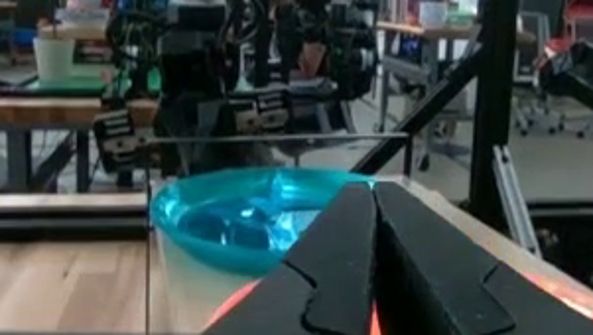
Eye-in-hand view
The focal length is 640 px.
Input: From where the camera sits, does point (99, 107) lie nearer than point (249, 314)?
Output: nope
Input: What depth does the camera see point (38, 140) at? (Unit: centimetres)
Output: 202.2
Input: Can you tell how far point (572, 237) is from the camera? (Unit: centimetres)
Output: 85.4
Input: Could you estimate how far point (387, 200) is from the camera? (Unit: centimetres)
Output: 9.6
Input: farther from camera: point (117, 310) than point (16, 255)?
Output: nope
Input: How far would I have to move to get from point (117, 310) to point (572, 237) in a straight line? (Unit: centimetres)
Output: 58.9
